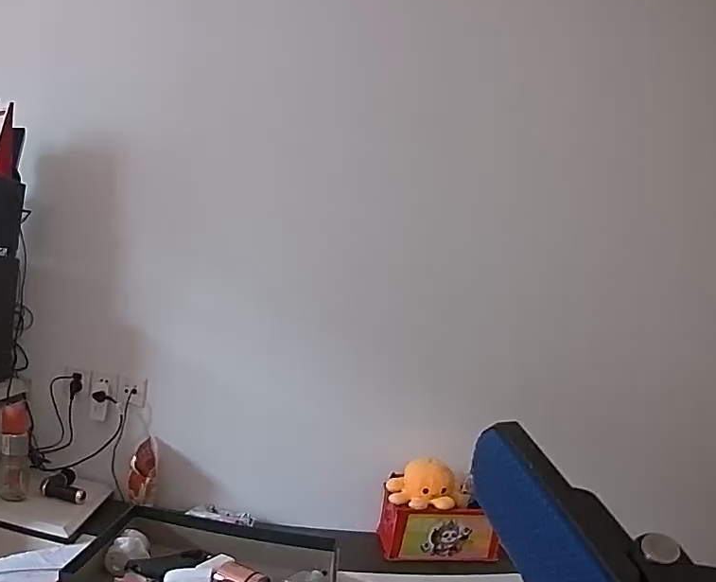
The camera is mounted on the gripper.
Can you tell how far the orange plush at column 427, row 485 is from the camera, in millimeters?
1491

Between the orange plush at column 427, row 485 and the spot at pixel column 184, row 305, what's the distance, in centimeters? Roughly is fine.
84

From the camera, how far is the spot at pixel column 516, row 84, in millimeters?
1781

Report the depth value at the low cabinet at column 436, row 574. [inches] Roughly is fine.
55

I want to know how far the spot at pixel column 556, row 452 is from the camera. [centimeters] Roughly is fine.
174

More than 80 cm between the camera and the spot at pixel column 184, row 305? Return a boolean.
true

